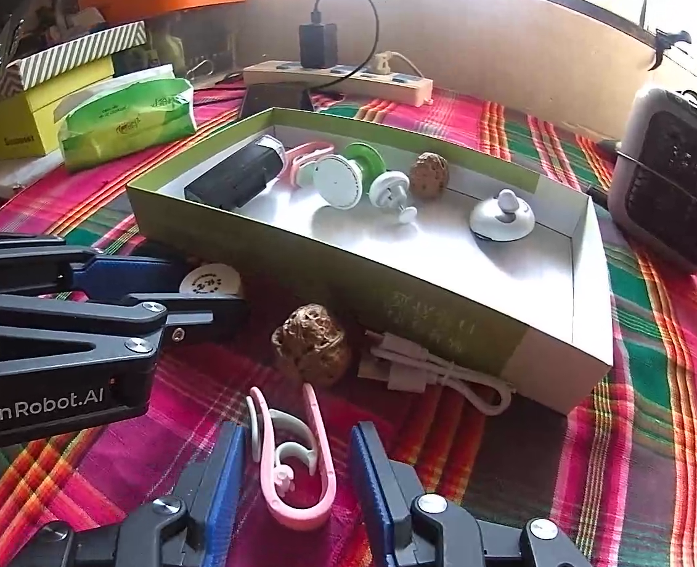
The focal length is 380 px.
depth to the spot at pixel (163,212) (centimetres): 17.4
the spot at pixel (231,31) camera distance (centimetres): 54.9
3D dist the spot at pixel (70,141) to the spot at pixel (464,418) (centimetres): 36.8
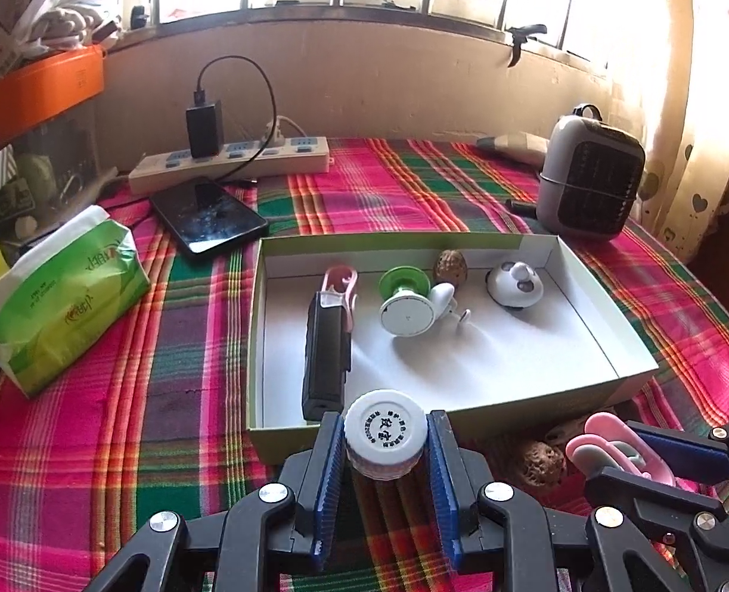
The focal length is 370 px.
depth to the spot at pixel (522,301) (centimetres): 25.0
the spot at pixel (567,516) camera distance (centimetres): 6.4
3D dist the spot at pixel (582,102) to the spot at pixel (567,516) (centimetres): 78.3
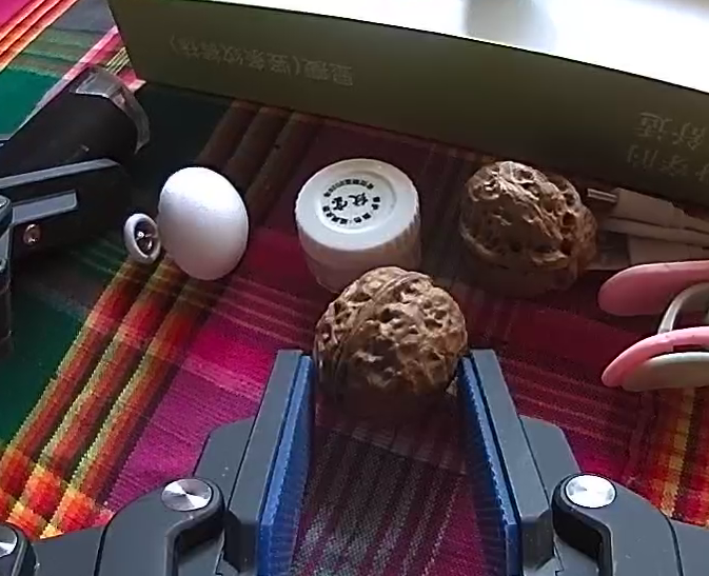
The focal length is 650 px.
depth to the spot at pixel (47,177) (centimetres): 14.0
the spot at pixel (658,346) camera distance (centimetres): 11.2
3D dist the spot at pixel (658,346) to the spot at pixel (439,97) (centimetres): 7.9
